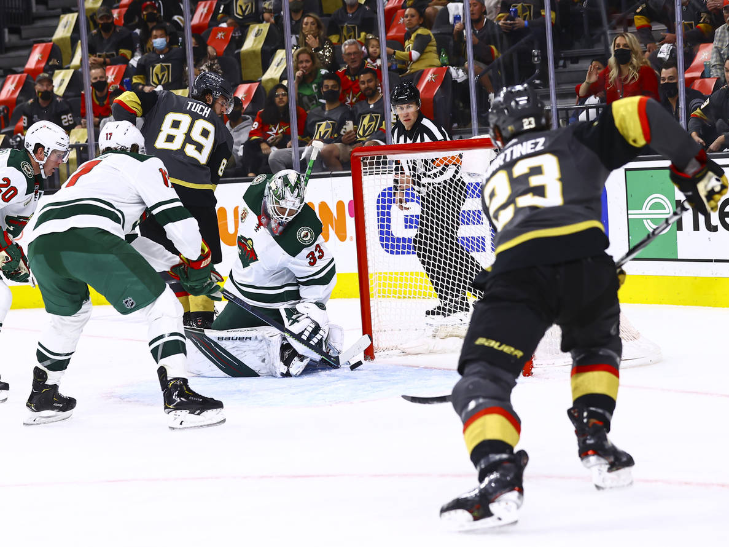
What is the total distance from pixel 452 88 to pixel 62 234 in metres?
6.97

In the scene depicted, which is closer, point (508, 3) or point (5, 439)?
point (5, 439)

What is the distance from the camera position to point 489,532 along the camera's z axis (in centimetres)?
415

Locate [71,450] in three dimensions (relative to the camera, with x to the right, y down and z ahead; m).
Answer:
(-0.90, 0.54, 6.18)

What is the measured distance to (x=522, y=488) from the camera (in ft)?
13.9

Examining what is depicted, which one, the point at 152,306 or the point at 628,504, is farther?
the point at 152,306

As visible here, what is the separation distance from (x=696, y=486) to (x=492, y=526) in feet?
2.55

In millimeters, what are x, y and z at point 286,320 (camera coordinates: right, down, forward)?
(-332, 200, 8594)

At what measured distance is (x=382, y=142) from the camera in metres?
13.5

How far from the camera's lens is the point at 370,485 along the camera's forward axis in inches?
198

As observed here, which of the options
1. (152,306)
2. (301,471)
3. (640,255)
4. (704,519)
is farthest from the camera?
(640,255)

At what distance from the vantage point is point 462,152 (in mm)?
9047

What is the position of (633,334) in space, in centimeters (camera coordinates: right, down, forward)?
(110, 25, 827)

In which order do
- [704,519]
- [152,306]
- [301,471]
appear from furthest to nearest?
[152,306] → [301,471] → [704,519]

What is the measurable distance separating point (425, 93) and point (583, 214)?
8.99 meters

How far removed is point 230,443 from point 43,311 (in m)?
8.62

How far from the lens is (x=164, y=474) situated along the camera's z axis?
545cm

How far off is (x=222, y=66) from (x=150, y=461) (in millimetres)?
10463

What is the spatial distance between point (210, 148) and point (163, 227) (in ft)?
11.6

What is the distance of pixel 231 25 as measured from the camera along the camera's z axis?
17.1 m

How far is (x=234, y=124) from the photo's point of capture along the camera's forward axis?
49.5ft

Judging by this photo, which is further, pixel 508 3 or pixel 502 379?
pixel 508 3

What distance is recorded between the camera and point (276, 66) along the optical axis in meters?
15.1
